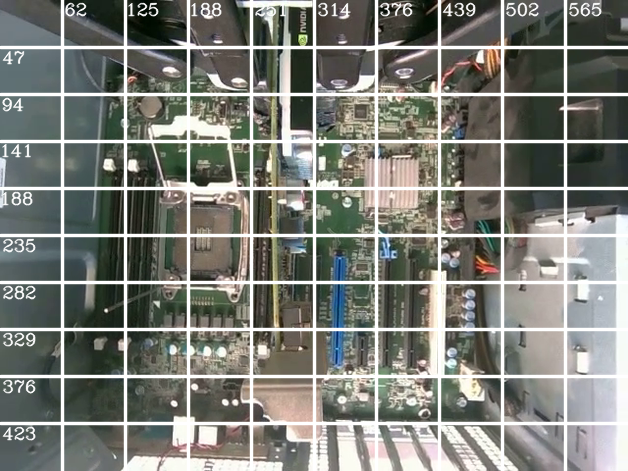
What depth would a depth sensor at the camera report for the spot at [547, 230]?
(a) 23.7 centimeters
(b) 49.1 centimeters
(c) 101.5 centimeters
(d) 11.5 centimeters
a
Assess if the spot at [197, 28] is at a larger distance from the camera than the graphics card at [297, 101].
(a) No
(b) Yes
a
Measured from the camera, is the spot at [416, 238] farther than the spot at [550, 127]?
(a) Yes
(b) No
a
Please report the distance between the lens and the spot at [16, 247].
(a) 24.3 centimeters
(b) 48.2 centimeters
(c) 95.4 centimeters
a
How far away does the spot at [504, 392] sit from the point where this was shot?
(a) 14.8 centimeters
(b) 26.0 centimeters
b
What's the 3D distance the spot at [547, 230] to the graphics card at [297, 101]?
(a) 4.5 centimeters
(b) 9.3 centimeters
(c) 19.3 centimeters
c
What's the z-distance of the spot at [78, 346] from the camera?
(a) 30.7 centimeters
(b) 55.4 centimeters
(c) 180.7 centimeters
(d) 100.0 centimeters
a
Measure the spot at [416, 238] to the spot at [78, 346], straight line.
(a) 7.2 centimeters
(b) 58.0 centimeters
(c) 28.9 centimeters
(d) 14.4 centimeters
c
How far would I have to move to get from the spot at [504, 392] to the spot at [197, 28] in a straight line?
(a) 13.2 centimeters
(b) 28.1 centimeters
b
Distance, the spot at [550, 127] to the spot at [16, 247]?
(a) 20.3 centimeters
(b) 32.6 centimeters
b
